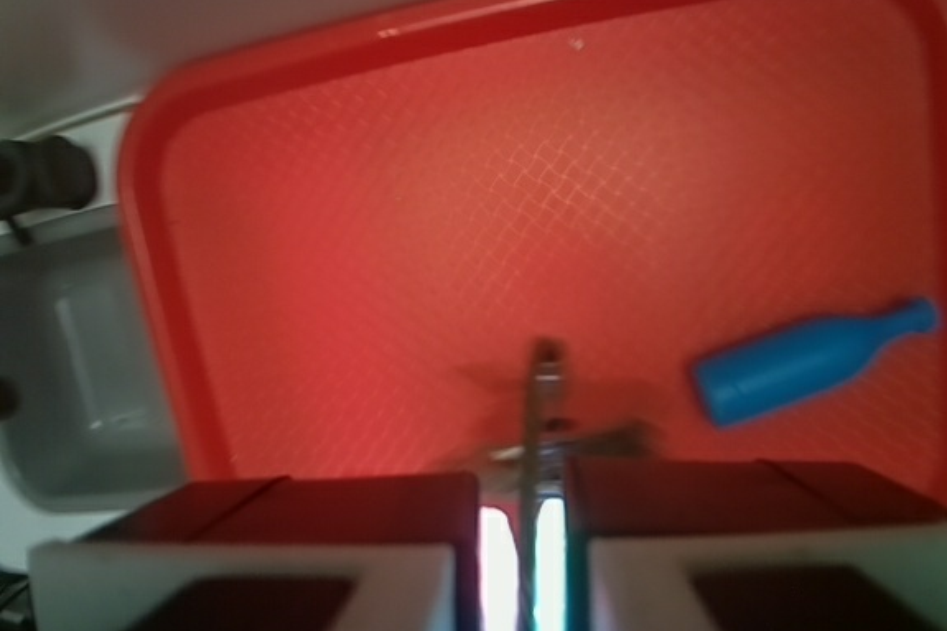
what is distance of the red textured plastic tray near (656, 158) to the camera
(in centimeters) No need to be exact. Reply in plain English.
Looking through the camera, the red textured plastic tray near (656, 158) is about 25cm away.

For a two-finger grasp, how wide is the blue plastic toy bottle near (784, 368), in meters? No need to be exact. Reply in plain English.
A gripper closing on the blue plastic toy bottle near (784, 368) needs an opening of about 0.03m.

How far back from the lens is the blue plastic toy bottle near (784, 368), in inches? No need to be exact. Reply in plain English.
Seen from the camera, the blue plastic toy bottle near (784, 368) lies at a depth of 9in.

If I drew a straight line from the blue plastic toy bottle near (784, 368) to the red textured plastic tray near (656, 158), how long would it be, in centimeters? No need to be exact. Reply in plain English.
A string stretched from the blue plastic toy bottle near (784, 368) to the red textured plastic tray near (656, 158) would measure 11cm.

